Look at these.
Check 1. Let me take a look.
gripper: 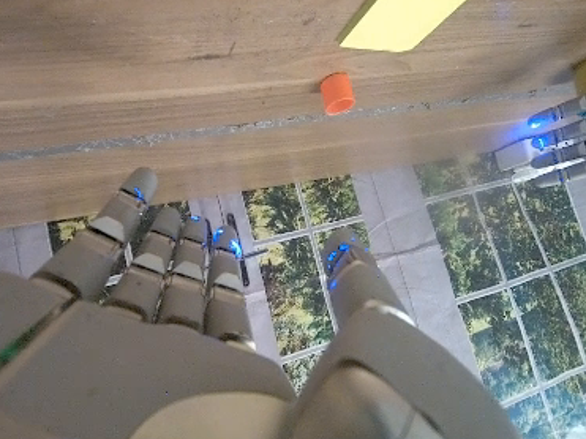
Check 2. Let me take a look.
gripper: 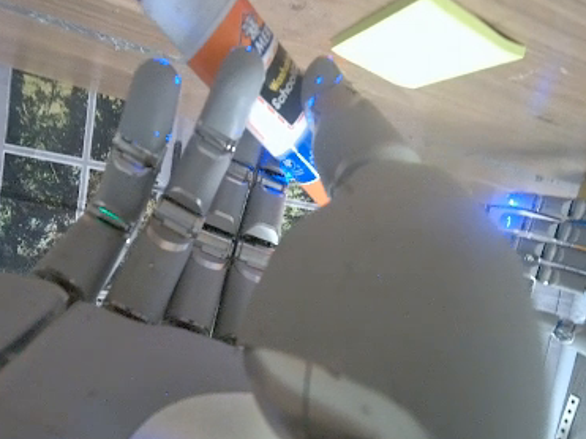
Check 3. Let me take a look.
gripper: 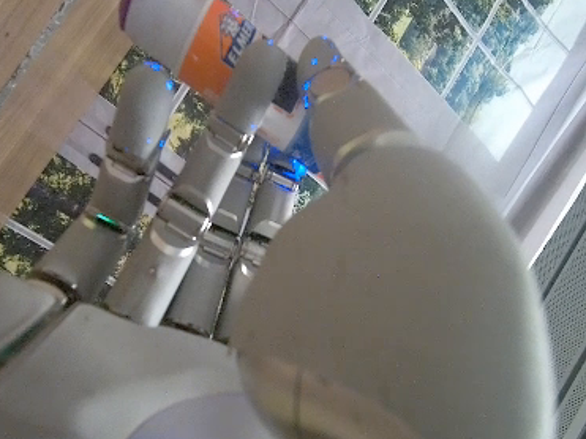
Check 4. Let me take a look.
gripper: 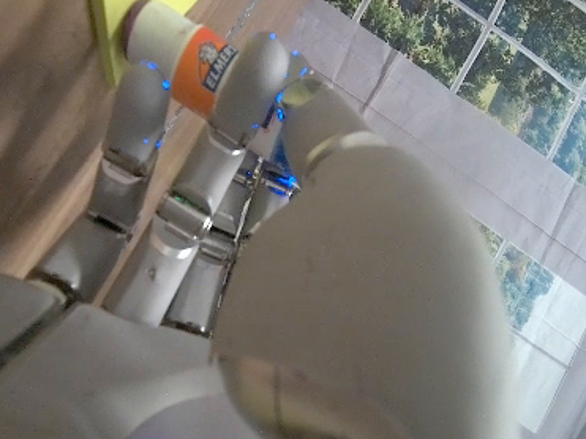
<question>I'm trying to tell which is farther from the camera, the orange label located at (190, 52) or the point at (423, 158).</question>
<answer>point at (423, 158)</answer>
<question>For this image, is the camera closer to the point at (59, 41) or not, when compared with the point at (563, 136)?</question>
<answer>yes</answer>
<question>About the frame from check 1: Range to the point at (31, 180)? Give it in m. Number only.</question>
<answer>0.362</answer>
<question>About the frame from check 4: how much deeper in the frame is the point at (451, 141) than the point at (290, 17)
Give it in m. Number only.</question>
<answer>0.126</answer>
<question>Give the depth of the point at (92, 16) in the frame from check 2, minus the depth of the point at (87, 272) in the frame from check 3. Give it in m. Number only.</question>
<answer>0.175</answer>
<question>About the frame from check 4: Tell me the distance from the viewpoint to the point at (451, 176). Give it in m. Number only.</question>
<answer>0.609</answer>
